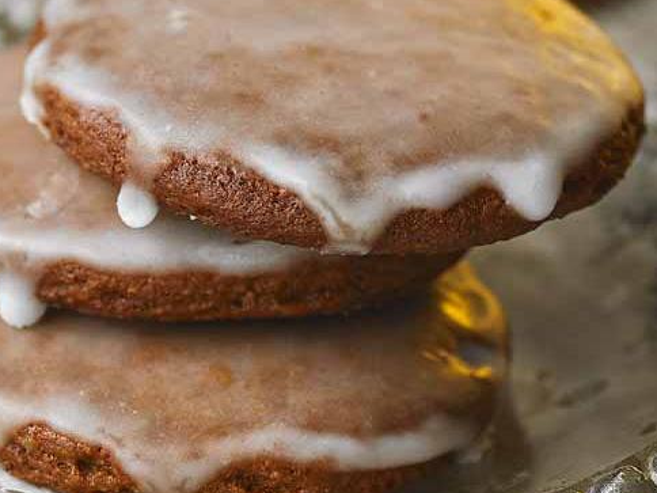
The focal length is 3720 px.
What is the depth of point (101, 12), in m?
0.46
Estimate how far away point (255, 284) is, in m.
0.44
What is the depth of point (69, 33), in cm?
45.9
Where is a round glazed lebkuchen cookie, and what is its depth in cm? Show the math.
Location: (335, 86)
Edges: (33, 56), (638, 120)
Span in pixels = sqrt((638 - 33)**2 + (120 - 56)**2) = 608 px
Real span ~ 7.3 cm
Distance from the camera = focal length * real span / span in pixels = 3720 * 7.3 / 608 = 44.7 cm
